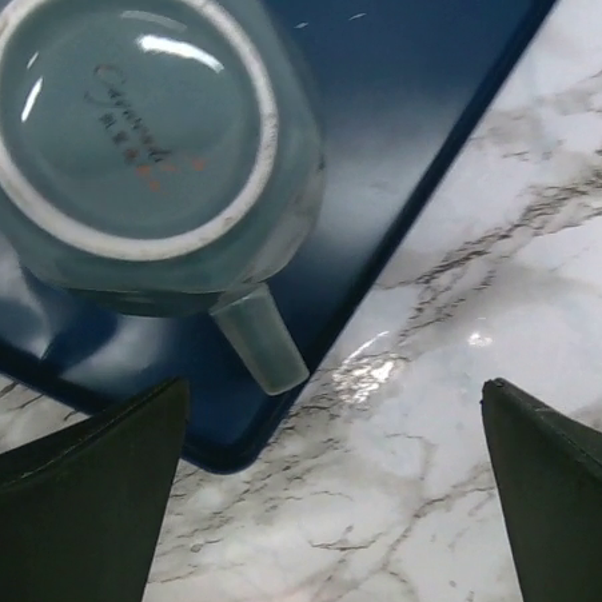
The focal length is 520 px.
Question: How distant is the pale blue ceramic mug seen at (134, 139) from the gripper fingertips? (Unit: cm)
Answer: about 8.5 centimeters

